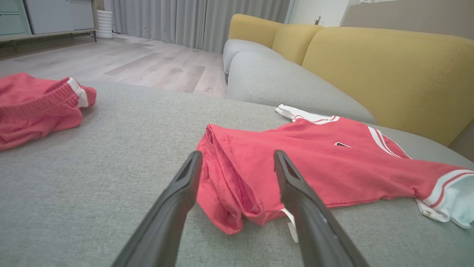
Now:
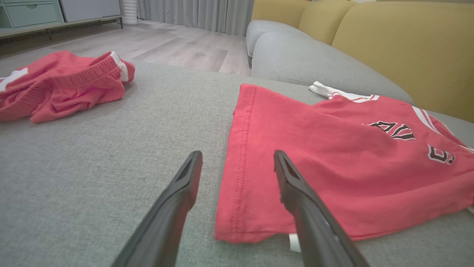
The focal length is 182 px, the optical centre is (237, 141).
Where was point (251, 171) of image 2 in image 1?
[206, 205]
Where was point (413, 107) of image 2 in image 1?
[369, 128]
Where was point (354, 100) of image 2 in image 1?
[316, 122]
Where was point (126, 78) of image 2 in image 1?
[85, 104]
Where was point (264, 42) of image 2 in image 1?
[239, 61]
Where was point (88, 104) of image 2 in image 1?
[41, 133]
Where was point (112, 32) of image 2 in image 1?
[84, 45]
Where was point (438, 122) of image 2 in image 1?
[391, 142]
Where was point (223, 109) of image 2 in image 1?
[188, 135]
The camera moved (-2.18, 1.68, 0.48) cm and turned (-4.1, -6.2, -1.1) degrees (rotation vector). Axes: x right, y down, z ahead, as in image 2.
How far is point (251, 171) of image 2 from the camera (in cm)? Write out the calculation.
Same point in image 1: (206, 205)
Lens distortion: small
With the camera's turn undone = (206, 205) rotated by (4.1, 6.2, 1.1) degrees = (225, 190)
Shift in x = 225 − 251 = -26 px
Pixels from centre = 225 − 237 = -12 px
Depth = (focal length × move right − pixels from centre × move ahead) / shift = (182 × (-2.18) − (-12) × 0.48) / (-26) = (-396.76 − (-5.76)) / (-26) = -391 / (-26) = 15.0 cm
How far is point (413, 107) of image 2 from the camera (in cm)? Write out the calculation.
Same point in image 1: (369, 128)
Lens distortion: too large to triangulate
Depth ≈ 30.8 cm
